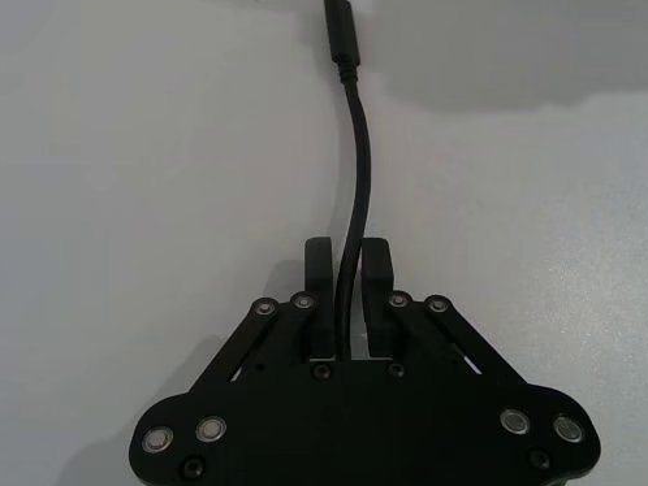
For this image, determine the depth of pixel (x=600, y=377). About 17.0 cm
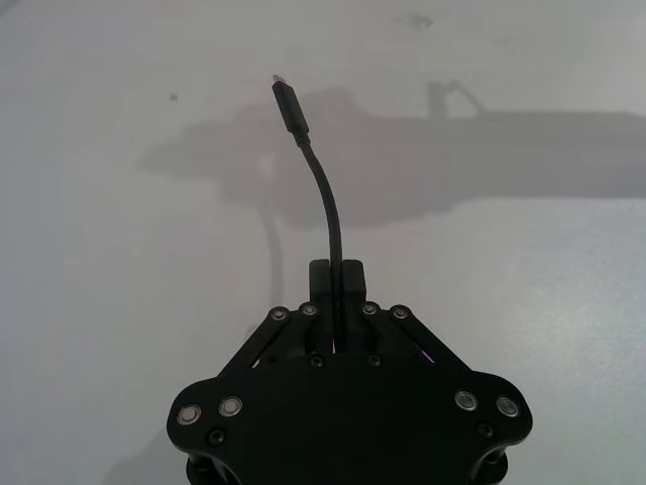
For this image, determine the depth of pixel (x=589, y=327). About 20.1 cm
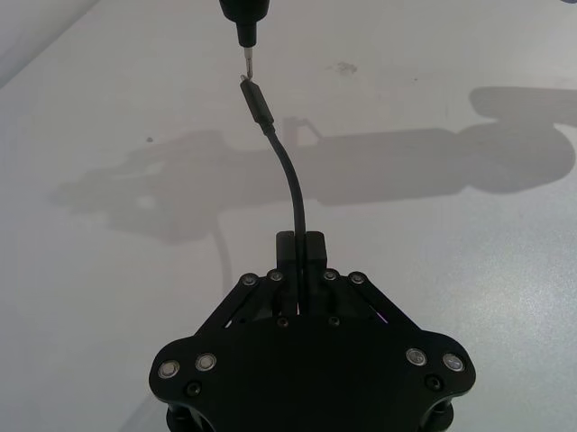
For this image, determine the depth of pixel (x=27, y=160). About 32.0 cm
